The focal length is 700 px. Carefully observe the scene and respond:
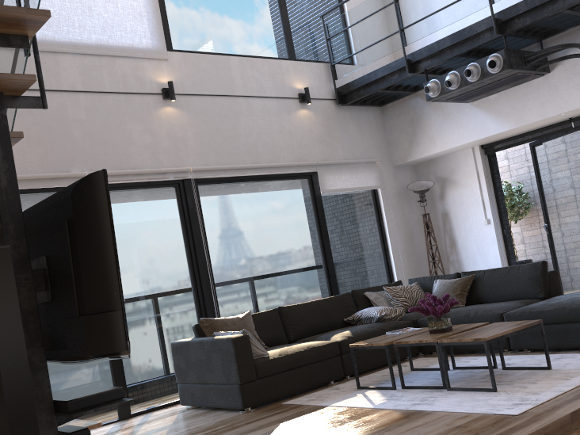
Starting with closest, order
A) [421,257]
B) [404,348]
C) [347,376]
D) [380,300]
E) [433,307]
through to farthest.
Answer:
[433,307] → [347,376] → [404,348] → [380,300] → [421,257]

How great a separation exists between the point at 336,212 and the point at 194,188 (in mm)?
1865

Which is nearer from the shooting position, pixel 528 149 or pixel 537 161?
pixel 537 161

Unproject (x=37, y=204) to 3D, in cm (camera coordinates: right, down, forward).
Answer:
(-116, -6, 325)

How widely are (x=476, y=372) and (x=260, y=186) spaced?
3133mm

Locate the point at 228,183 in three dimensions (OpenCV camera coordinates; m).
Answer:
(-0.62, -0.34, 7.12)

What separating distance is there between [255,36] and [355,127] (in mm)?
1575

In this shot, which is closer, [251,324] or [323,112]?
[251,324]

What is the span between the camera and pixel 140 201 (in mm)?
6488

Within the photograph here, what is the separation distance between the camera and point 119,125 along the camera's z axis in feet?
21.0

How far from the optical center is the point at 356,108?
8.36 m

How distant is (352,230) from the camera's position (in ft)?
26.6

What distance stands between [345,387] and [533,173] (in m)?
6.82

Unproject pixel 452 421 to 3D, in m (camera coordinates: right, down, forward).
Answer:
(0.91, 1.14, 3.89)

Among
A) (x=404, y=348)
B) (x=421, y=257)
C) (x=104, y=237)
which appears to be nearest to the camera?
(x=104, y=237)

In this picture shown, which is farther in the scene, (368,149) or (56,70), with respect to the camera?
(368,149)

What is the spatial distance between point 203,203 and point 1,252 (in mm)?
4807

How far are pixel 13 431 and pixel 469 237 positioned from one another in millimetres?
6906

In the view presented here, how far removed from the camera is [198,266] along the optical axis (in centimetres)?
669

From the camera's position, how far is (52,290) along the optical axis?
3108 millimetres

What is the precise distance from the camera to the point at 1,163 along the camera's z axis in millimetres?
3149

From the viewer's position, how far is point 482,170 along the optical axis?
8.06 metres

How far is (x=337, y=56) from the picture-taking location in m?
8.10
